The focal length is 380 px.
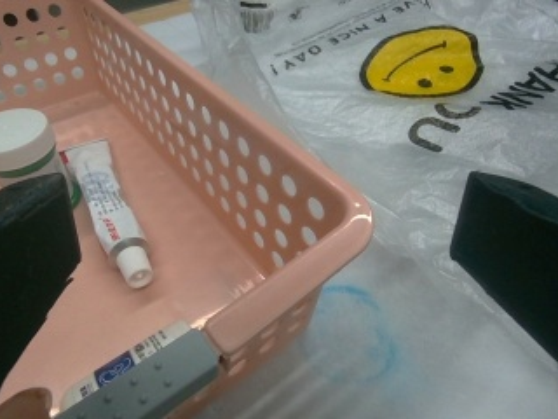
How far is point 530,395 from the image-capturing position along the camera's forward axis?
169 mm

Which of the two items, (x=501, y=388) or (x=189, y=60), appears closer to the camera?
(x=501, y=388)

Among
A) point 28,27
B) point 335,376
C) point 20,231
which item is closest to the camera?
point 20,231

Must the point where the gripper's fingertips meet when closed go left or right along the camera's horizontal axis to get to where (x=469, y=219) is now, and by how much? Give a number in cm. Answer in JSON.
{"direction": "right", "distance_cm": 4.3}

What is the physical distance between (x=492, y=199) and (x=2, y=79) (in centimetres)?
31.7

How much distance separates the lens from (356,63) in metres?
0.35

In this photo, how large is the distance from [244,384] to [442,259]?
0.410 feet

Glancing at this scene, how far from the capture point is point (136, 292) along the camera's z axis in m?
0.19

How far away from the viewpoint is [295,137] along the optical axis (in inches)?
11.09

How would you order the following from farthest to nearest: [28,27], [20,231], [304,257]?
1. [28,27]
2. [304,257]
3. [20,231]

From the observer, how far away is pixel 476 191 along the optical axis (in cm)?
7.8

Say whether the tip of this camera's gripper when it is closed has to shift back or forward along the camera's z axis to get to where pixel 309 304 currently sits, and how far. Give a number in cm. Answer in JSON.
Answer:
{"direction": "forward", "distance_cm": 4.8}

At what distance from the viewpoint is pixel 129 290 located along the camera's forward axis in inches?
7.39

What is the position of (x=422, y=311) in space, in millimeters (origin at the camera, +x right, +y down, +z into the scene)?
(71, 50, 193)

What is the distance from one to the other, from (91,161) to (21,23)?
0.387 feet

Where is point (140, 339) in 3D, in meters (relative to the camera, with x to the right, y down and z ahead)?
(-0.065, 0.061, 0.172)

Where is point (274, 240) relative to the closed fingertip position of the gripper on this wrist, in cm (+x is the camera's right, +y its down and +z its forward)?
(0.2, 1.8, 6.6)

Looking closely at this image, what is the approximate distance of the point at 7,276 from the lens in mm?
60

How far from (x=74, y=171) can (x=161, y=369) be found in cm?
18.7

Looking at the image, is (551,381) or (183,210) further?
(183,210)

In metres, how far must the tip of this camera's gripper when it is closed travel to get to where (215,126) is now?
0.08

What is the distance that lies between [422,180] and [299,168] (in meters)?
0.14

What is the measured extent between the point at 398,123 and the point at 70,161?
0.774 ft

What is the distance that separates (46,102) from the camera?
0.28m

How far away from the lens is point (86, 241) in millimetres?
206

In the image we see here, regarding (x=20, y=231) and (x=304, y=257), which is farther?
(x=304, y=257)

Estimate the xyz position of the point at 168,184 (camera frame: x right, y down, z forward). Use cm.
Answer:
(-7.2, -1.6, 23.9)
